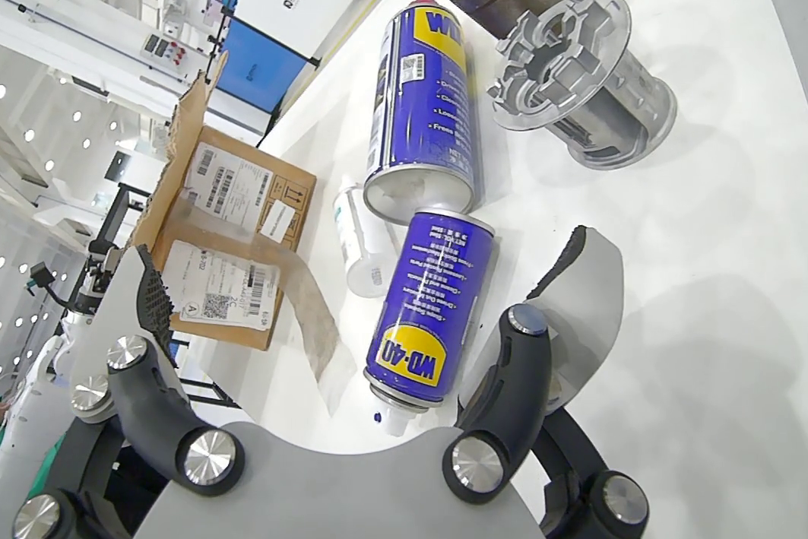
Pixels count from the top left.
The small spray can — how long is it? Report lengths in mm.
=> roughly 125 mm
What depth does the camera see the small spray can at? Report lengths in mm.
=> roughly 179 mm
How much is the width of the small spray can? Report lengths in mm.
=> roughly 44 mm
